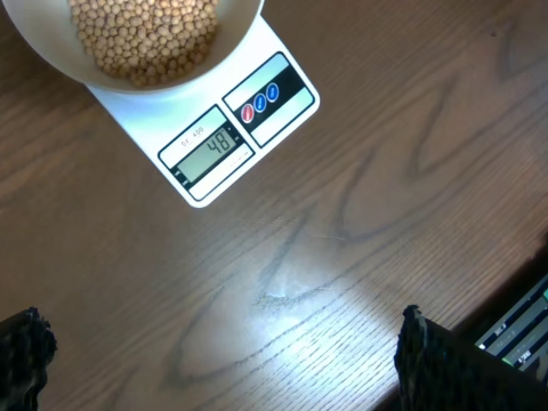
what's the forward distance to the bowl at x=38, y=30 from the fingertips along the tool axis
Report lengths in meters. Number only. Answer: 0.192
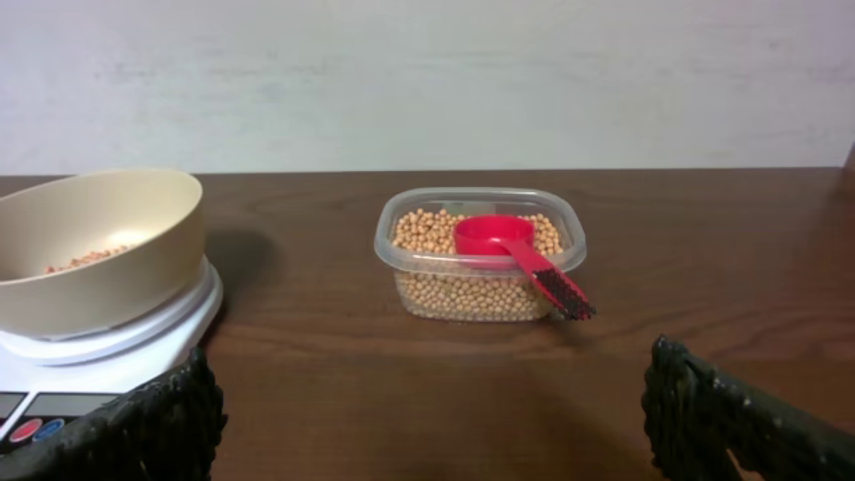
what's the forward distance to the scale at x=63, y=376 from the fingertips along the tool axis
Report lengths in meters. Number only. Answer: 0.148
